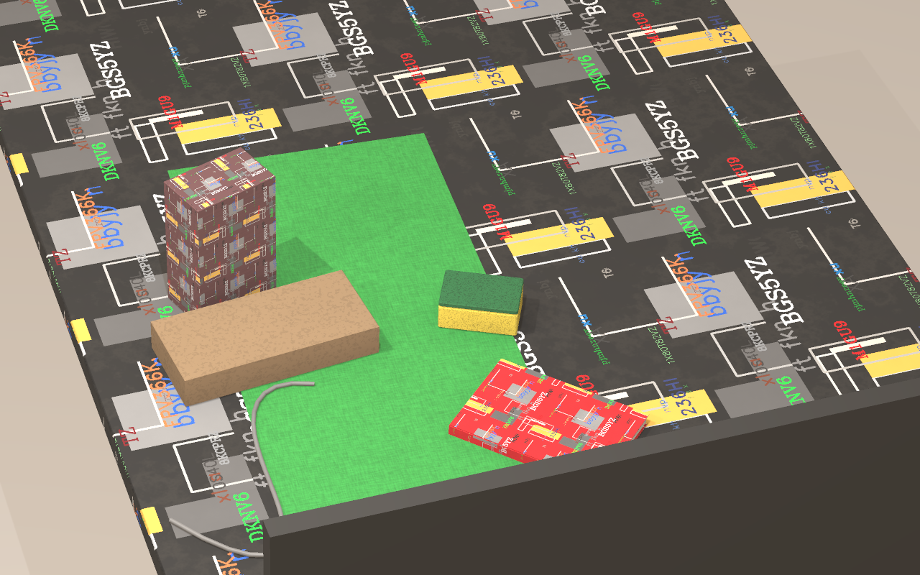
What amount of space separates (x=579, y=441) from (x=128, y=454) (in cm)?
46.1

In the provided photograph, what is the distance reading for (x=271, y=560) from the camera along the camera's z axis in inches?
93.56

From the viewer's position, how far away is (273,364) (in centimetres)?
315.5

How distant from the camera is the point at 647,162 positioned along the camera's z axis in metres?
3.48

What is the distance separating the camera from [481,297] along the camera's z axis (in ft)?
10.60

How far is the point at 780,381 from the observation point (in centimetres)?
320.1

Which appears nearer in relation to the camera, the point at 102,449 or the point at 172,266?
the point at 172,266

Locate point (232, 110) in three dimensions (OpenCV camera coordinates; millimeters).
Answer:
(-265, -206, 3525)

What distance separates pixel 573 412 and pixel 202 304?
414 millimetres

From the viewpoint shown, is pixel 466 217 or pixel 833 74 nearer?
pixel 466 217

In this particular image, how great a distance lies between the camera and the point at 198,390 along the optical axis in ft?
10.27

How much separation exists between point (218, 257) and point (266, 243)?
64 mm

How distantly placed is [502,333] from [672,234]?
0.857 feet

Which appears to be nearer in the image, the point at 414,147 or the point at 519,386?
the point at 519,386

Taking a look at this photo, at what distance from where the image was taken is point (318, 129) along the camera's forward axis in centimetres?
350.3

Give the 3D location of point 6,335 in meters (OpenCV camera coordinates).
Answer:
(-0.636, 0.067, 4.241)

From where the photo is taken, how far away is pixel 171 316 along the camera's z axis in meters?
3.19

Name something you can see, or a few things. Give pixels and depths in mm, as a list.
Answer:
- sponge (480, 302): 3223 mm
- box (264, 337): 3169 mm
